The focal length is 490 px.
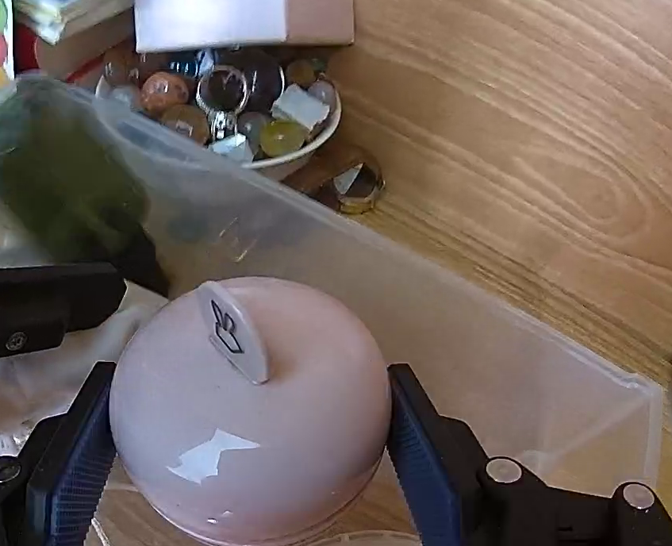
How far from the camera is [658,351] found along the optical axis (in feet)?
0.818

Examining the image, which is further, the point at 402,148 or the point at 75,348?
the point at 402,148

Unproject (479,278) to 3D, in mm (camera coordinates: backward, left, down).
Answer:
(-249, -75, 3)

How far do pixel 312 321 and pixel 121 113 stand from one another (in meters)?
0.105

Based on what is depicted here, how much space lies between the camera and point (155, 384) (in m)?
0.085

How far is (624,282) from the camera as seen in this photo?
9.37 inches

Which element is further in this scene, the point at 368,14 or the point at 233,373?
the point at 368,14

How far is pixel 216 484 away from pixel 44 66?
0.588ft

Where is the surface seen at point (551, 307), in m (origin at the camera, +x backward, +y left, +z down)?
(-0.251, -0.119, 0.019)

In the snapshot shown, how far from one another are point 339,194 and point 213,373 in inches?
6.68

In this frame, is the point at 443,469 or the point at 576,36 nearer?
the point at 443,469

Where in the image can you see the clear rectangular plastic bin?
(559, 360)

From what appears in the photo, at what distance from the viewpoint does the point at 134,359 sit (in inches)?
3.56

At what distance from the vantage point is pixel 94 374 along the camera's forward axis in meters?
0.098

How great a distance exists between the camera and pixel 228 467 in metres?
0.077

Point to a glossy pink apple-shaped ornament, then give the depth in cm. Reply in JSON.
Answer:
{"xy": [248, 424], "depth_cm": 8.0}

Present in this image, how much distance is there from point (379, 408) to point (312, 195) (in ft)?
0.514

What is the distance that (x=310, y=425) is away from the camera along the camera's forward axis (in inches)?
3.25

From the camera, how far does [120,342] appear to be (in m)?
0.114
